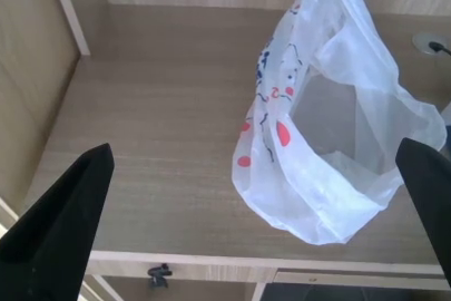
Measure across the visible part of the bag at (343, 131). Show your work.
Physical size ≈ 22.8 cm
Edge pixels: (261, 55), (400, 184)
Size in the image = √((400 − 261)² + (184 − 55)²) = 190 px
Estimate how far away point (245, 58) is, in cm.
59.7
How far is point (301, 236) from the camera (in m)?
0.40
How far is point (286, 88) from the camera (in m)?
0.39
